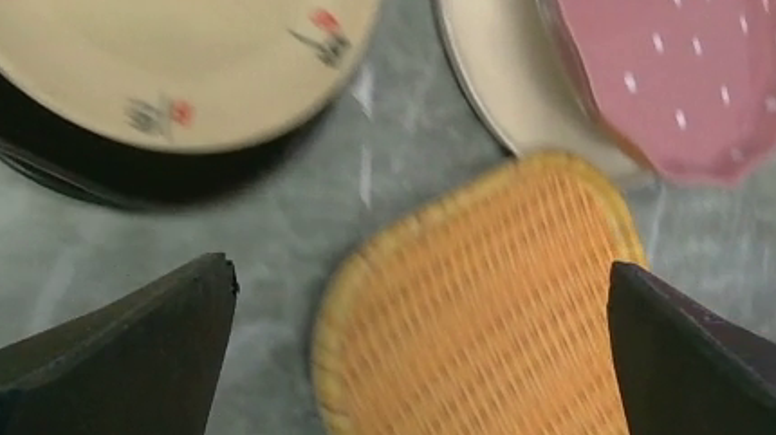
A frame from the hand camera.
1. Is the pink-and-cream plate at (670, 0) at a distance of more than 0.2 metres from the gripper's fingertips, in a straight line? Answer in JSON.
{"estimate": true}
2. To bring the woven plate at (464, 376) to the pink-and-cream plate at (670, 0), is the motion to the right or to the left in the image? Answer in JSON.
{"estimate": "right"}
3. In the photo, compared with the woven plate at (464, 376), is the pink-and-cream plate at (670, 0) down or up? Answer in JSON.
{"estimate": "up"}
